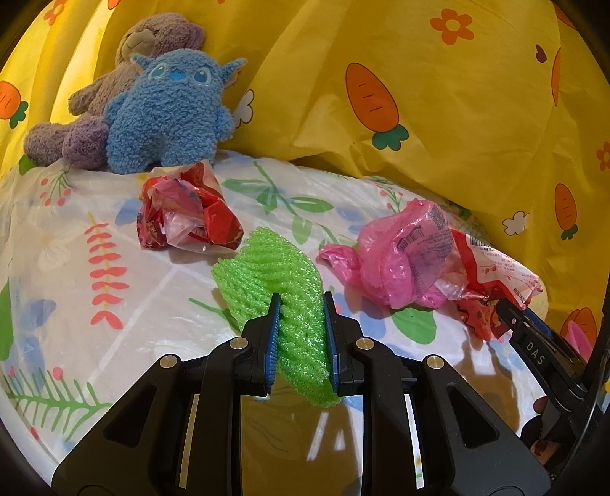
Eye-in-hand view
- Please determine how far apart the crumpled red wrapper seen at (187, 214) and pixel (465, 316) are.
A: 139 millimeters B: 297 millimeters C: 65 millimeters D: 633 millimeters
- B
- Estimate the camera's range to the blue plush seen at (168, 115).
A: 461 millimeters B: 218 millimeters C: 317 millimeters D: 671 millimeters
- B
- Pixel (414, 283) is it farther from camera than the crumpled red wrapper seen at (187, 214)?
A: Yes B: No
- A
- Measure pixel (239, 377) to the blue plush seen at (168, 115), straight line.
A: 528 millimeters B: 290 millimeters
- B
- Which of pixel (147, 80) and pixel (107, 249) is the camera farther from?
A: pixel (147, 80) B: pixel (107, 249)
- A
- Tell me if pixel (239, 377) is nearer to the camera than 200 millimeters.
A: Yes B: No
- A
